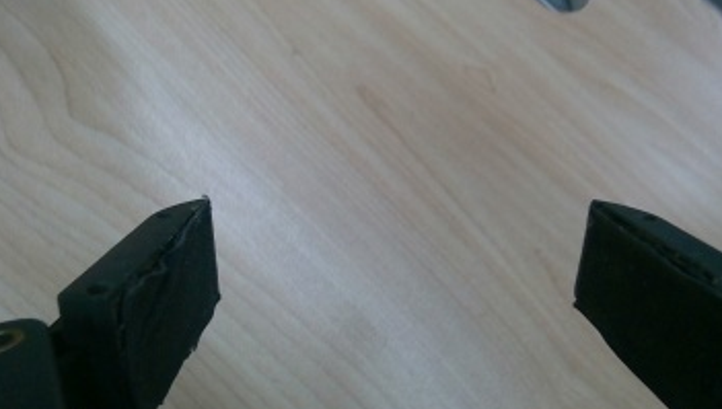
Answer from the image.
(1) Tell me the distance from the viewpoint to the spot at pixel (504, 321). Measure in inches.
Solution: Approximately 8in.
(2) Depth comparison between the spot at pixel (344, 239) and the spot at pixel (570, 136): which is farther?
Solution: The spot at pixel (570, 136).
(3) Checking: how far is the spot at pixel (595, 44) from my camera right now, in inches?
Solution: Approximately 11in.
